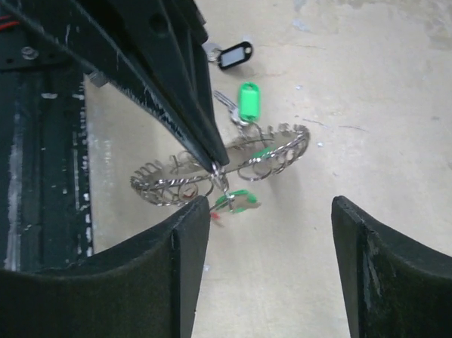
Question: In order to align with the green key tag at 249,90, should the arm translate left or right?
A: left
B: right
Answer: A

Question: What's the approach distance from the fingertips to the green key tag at 249,90?
A: 300 millimeters
B: 132 millimeters
C: 87 millimeters
D: 199 millimeters
Answer: D

